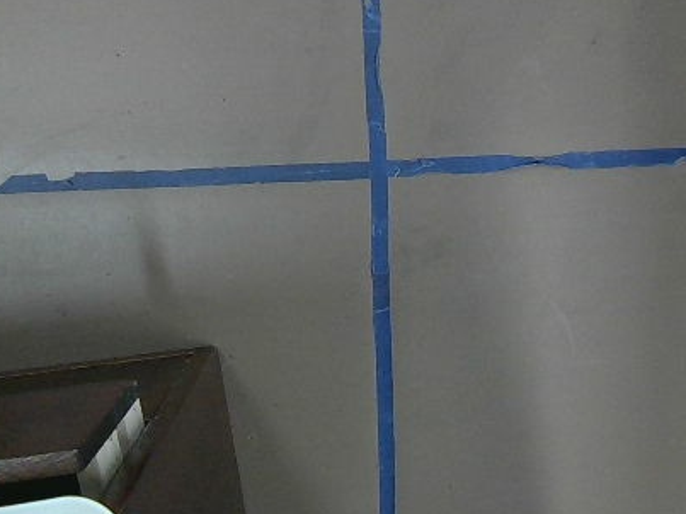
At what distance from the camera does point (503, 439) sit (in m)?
0.491

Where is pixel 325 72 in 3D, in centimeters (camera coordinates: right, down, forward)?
(-1.0, -10.4, 45.0)

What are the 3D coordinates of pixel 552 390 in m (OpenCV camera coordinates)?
(0.129, 0.083, 0.485)

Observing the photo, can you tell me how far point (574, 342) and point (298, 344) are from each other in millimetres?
168

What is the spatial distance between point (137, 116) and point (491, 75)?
0.202 m

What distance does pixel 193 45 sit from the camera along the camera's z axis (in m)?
0.447

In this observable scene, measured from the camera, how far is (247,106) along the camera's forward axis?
1.487ft

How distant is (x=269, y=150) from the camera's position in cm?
45.8

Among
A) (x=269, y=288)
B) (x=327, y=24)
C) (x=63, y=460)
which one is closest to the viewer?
(x=63, y=460)

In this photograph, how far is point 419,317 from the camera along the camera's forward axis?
0.476 meters

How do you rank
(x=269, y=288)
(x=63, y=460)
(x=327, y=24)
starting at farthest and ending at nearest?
1. (x=269, y=288)
2. (x=327, y=24)
3. (x=63, y=460)

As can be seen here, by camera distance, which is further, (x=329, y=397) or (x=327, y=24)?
(x=329, y=397)

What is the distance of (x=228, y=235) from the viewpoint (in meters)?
0.467

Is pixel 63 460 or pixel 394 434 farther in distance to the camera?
pixel 394 434

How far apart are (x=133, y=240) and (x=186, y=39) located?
0.390 ft

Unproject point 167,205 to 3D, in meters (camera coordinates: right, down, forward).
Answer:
(-0.102, -0.030, 0.464)

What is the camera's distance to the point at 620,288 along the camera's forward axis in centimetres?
47.2

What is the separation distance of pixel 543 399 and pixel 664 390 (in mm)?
75

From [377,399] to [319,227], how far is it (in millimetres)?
113

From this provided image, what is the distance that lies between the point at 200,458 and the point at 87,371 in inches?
4.26

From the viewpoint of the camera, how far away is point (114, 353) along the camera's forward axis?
0.481 meters

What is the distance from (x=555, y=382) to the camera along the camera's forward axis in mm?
484
